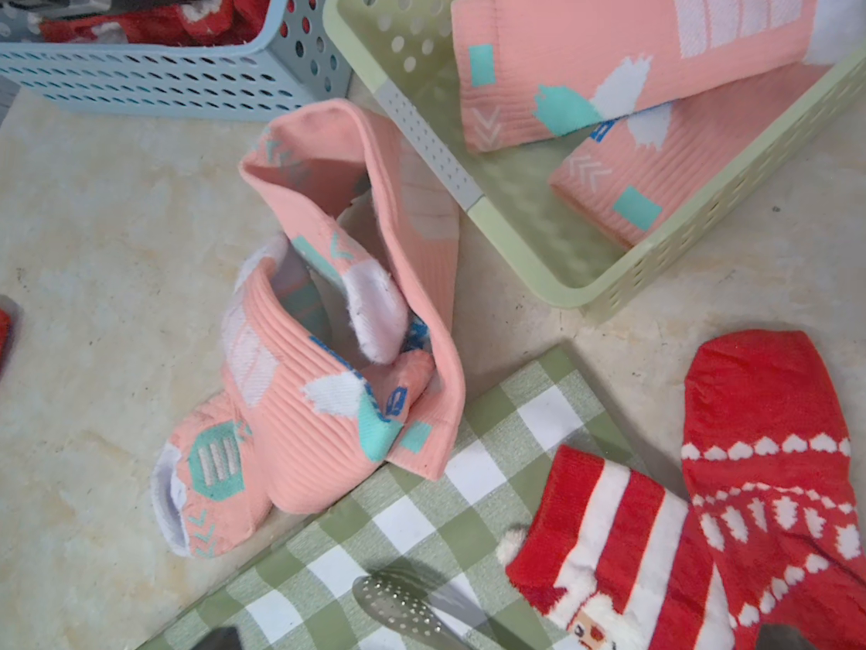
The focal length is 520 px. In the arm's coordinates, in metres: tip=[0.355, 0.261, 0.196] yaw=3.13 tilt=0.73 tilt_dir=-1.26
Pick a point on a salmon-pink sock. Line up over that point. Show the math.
Salmon-pink sock: at (700, 3)
Where the gripper would land: (597, 535)
Error right in the image ≈ 0.058 m
Error up in the image ≈ 0.231 m
Image right, in the arm's axes = (cos(yaw), sin(yaw)) = (cos(3.13), sin(3.13)) = (-1.000, 0.012)
Image up, in the arm's axes = (-sin(yaw), cos(yaw)) = (-0.012, -1.000)
Move = error right × image right + error up × image up = 0.058 × (-1.000, 0.012) + 0.231 × (-0.012, -1.000) = (-0.061, -0.230) m
Target = tip + move = (0.355, 0.261) + (-0.061, -0.230) = (0.294, 0.031) m
Distance to move = √((-0.061)² + (-0.230)²) = 0.238 m
Lined up before moving (within 0.02 m)? 0.238 ≥ 0.02, so no
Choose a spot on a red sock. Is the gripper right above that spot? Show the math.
Red sock: at (767, 451)
Where the gripper would land: (597, 535)
Error right in the image ≈ 0.076 m
Error up in the image ≈ 0.036 m
Image right, in the arm's axes = (cos(yaw), sin(yaw)) = (cos(3.13), sin(3.13)) = (-1.000, 0.012)
Image up, in the arm's axes = (-sin(yaw), cos(yaw)) = (-0.012, -1.000)
Move = error right × image right + error up × image up = 0.076 × (-1.000, 0.012) + 0.036 × (-0.012, -1.000) = (-0.076, -0.035) m
Target = tip + move = (0.355, 0.261) + (-0.076, -0.035) = (0.279, 0.226) m
Distance to move = √((-0.076)² + (-0.035)²) = 0.084 m
Lined up (within 0.02 m)? 0.084 ≥ 0.02, so no
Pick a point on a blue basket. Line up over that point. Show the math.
Blue basket: at (257, 80)
Where the gripper would land: (597, 535)
Error right in the image ≈ -0.190 m
Error up in the image ≈ 0.236 m
Image right, in the arm's axes = (cos(yaw), sin(yaw)) = (cos(3.13), sin(3.13)) = (-1.000, 0.012)
Image up, in the arm's axes = (-sin(yaw), cos(yaw)) = (-0.012, -1.000)
Move = error right × image right + error up × image up = -0.190 × (-1.000, 0.012) + 0.236 × (-0.012, -1.000) = (0.187, -0.238) m
Target = tip + move = (0.355, 0.261) + (0.187, -0.238) = (0.542, 0.023) m
Distance to move = √(0.187² + (-0.238)²) = 0.303 m
Lined up before moving (within 0.02 m)? 0.303 ≥ 0.02, so no
